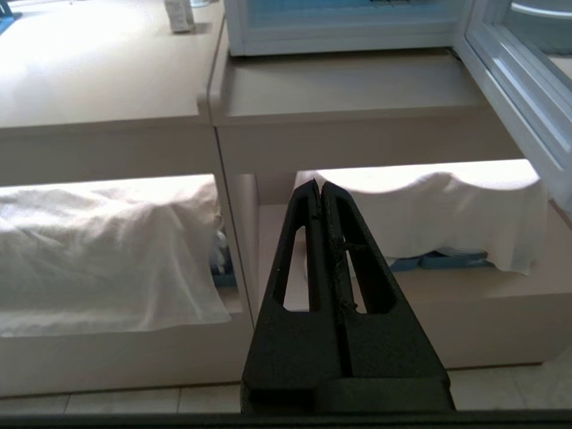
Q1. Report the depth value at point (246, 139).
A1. ~0.531 m

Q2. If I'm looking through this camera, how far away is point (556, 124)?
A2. ~0.350 m

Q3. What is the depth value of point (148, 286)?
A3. ~0.840 m

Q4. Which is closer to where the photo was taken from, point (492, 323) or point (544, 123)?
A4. point (544, 123)

